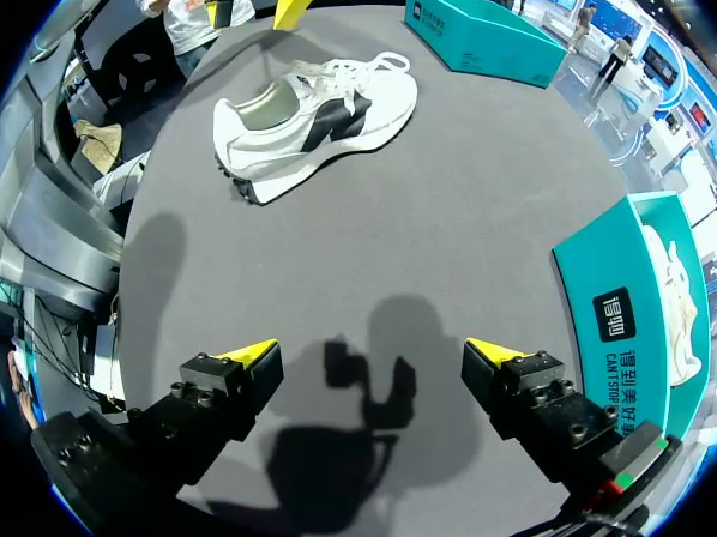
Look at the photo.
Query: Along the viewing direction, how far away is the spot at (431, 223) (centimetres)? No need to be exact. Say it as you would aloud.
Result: twenty-seven centimetres
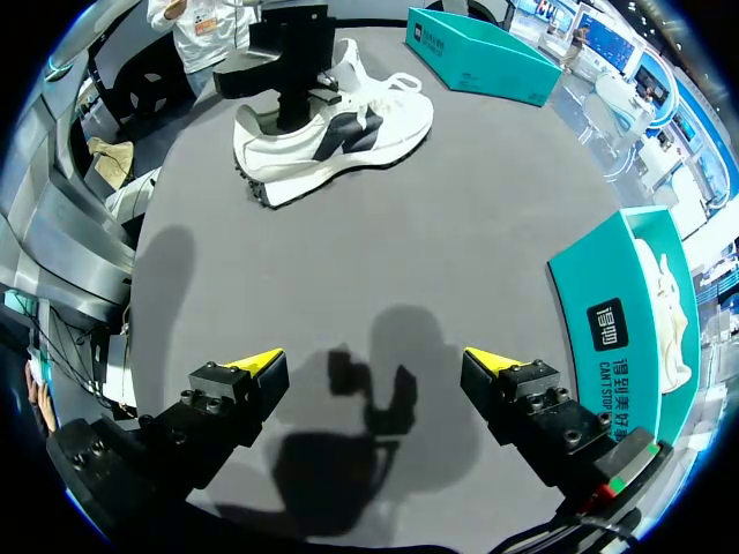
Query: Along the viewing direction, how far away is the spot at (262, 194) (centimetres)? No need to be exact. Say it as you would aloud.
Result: twenty-seven centimetres
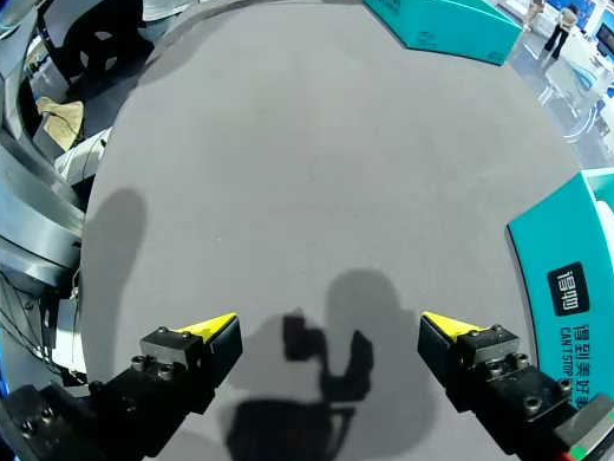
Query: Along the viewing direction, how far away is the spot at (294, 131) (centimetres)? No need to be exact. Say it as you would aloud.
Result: thirty-one centimetres
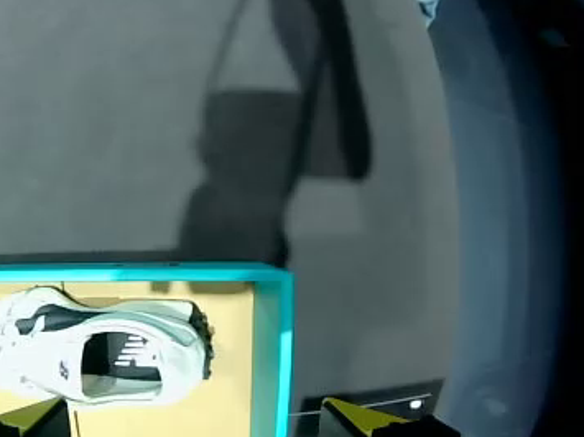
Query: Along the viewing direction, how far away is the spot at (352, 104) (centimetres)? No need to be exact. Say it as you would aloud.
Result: forty-two centimetres
